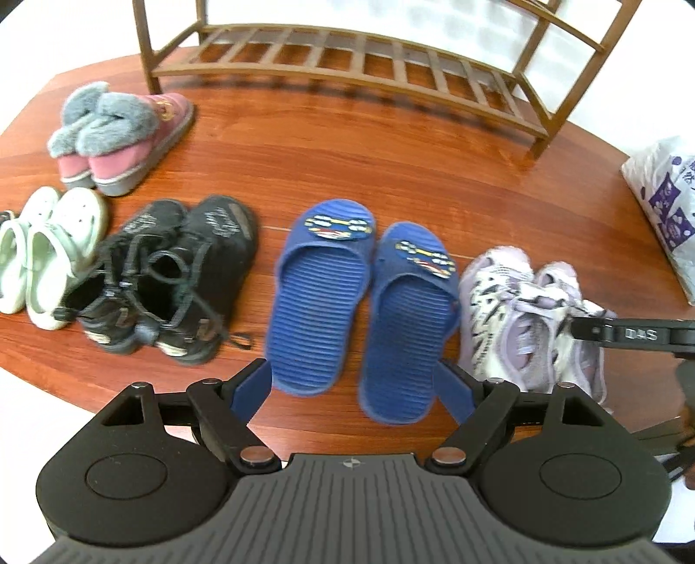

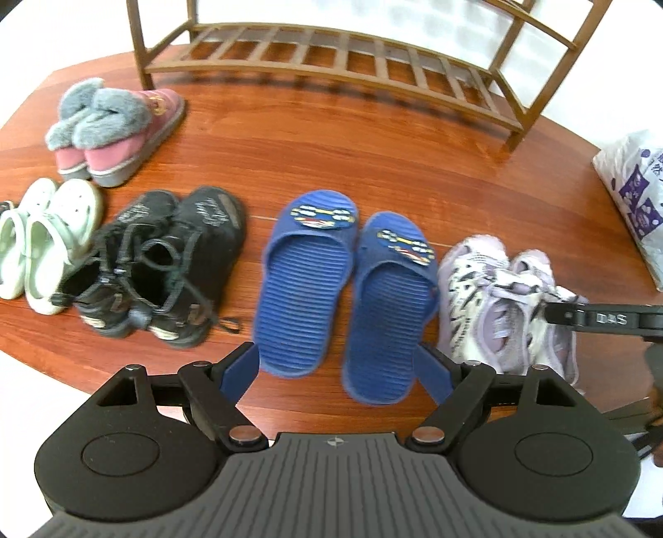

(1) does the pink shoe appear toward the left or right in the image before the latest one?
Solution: left
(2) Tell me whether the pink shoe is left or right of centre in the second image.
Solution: left
